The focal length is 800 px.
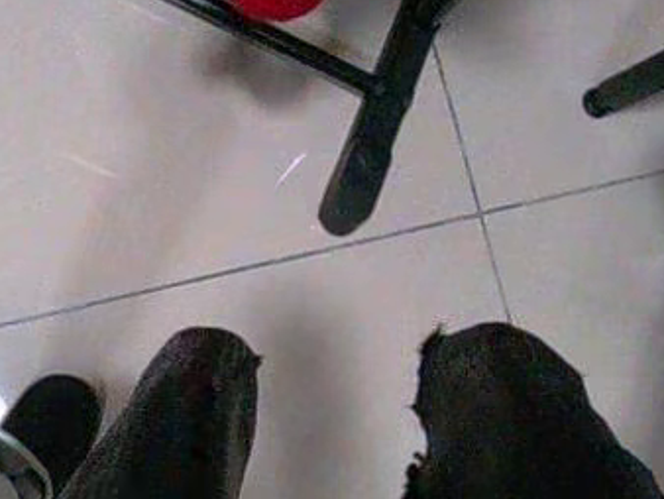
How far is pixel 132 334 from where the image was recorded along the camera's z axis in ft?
2.058

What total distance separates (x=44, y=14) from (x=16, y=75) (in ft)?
0.179

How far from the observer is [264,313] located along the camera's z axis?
65.3cm

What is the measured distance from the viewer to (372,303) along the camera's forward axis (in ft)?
2.223

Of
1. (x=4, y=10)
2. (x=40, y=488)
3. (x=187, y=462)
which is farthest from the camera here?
(x=4, y=10)

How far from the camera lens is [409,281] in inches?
27.09

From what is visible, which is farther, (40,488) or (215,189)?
(215,189)

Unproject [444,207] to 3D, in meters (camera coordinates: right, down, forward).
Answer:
(0.097, -0.037, 0.703)

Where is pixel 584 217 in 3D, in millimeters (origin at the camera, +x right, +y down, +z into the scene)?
(229, -29, 741)

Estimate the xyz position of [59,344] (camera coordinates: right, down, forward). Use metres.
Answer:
(-0.218, 0.076, 0.615)

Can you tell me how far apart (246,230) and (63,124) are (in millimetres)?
171

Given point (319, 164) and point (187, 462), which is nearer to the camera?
point (187, 462)

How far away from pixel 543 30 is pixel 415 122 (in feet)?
0.506

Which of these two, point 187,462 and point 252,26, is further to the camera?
point 252,26

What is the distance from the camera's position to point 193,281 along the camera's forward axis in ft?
2.103

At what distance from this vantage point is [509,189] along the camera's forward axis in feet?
2.366

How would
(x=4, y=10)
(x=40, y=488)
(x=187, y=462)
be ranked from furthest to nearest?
1. (x=4, y=10)
2. (x=40, y=488)
3. (x=187, y=462)

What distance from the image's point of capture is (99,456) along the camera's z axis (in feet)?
0.245

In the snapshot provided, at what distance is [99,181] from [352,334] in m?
0.245

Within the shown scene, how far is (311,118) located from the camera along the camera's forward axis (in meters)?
0.672

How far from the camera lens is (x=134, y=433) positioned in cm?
7.3

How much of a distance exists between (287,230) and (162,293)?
0.116m
